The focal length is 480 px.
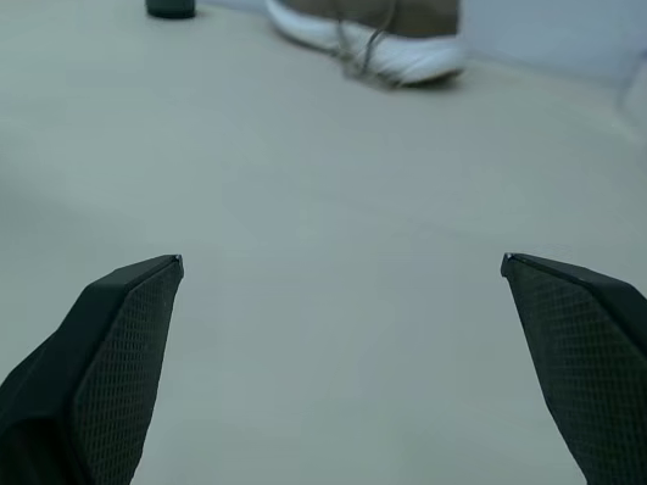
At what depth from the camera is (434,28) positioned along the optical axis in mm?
462

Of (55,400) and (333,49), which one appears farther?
(333,49)

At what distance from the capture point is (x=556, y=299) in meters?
0.09

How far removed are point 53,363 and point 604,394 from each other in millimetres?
78

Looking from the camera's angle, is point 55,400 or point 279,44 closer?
point 55,400

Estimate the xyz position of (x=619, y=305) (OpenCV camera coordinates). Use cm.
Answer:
(4.4, 0.9, 7.4)

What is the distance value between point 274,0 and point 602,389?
0.57 meters

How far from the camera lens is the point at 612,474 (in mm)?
72

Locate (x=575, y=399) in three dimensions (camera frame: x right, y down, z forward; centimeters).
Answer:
(4.1, 2.5, 8.1)

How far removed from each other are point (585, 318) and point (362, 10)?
47.0 centimetres

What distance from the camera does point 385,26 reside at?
0.47 m

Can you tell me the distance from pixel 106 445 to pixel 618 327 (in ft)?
0.24

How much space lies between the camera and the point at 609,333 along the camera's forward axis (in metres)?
0.07

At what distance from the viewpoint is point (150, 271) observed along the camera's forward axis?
0.09m

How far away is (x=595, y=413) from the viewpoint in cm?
7.6

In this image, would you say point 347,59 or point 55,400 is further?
point 347,59

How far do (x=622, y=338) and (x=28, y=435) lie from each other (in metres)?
0.08

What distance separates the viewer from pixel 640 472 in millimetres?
67

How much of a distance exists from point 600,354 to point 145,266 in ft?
0.26

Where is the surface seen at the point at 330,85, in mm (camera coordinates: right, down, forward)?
(7, -150, 454)

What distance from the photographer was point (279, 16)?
542 millimetres
